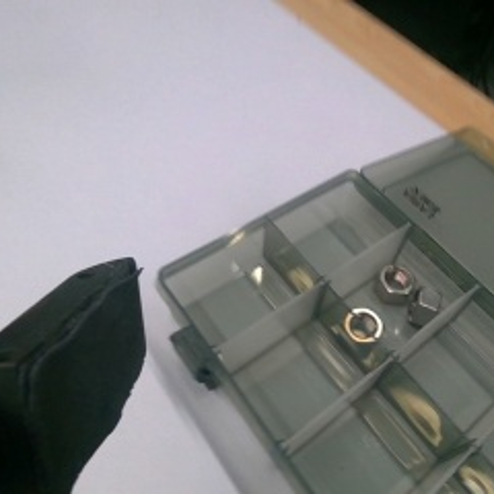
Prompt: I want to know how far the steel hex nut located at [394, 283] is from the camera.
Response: The steel hex nut located at [394, 283] sits about 27 cm away.

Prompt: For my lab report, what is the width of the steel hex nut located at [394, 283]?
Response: 2 cm or so.

